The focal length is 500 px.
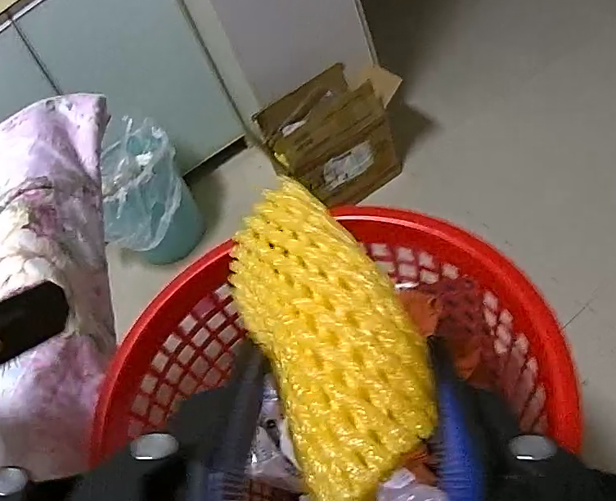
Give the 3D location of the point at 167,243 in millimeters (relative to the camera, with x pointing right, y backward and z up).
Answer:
(-344, -1198, 15)

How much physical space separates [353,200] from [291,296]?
1.081 meters

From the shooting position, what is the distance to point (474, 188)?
1104 mm

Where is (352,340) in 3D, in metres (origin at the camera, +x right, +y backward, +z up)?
(0.009, -0.107, -0.019)

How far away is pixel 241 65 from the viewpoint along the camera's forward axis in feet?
3.383

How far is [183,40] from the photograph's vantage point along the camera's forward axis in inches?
46.72

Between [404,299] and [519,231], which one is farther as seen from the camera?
[519,231]

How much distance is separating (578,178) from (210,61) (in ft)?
3.184

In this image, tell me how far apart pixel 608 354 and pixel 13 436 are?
878 millimetres

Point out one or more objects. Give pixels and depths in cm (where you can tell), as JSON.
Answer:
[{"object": "red basket", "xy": [546, 350], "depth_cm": 16.7}, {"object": "open cardboard box", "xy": [331, 143], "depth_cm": 106.7}, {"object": "yellow foam net", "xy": [331, 371]}]

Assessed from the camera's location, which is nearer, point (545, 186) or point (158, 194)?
point (545, 186)

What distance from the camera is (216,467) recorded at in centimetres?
7.8

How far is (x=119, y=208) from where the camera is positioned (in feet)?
3.620

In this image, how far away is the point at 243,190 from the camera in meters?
1.354

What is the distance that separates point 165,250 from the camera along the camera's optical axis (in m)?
1.207

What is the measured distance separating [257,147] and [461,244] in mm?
1301

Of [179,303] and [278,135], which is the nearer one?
[179,303]

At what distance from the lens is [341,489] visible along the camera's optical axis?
0.094 metres
